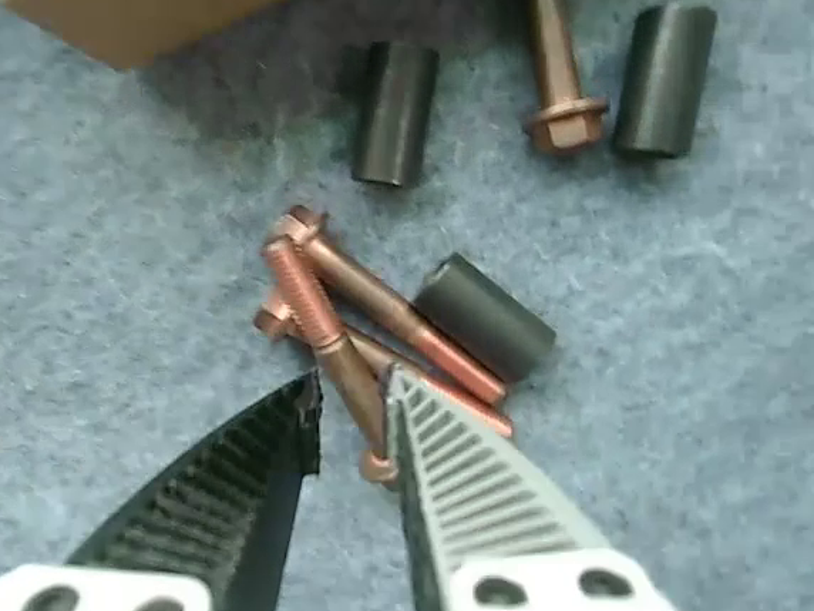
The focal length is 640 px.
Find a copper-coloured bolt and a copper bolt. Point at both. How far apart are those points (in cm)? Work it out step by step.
Copper-coloured bolt: pixel (319, 322), depth ≈ 15.4 cm
Copper bolt: pixel (384, 305), depth ≈ 16.6 cm
Gap in the image plane ≈ 1.7 cm
Depth gap = 16.6 - 15.4 = 1.2 cm
Total distance = √(gap in the image plane² + depth gap²) = √(1.7² + 1.2²) = 2.1 cm
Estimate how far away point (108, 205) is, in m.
0.182
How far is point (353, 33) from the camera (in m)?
0.170
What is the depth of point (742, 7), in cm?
15.9
